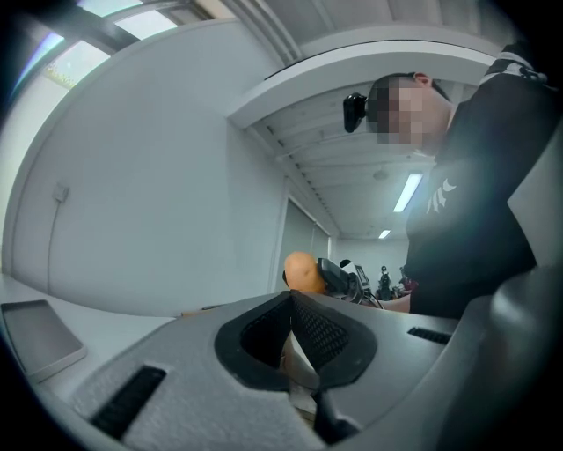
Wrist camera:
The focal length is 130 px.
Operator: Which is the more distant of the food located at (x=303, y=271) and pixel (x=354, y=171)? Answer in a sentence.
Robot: Comparing how far the food located at (x=303, y=271) and pixel (x=354, y=171) are from the camera, the farther is pixel (x=354, y=171).
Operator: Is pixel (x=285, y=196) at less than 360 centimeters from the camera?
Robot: yes
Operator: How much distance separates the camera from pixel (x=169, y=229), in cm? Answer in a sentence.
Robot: Looking through the camera, pixel (x=169, y=229) is about 71.4 centimeters away.
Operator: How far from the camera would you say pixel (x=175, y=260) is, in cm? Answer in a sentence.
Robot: In camera coordinates, pixel (x=175, y=260) has a depth of 73.9 centimeters.
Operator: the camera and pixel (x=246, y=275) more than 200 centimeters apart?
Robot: no
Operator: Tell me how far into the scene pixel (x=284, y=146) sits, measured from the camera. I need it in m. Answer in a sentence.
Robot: The range from the camera to pixel (x=284, y=146) is 1.621 meters.
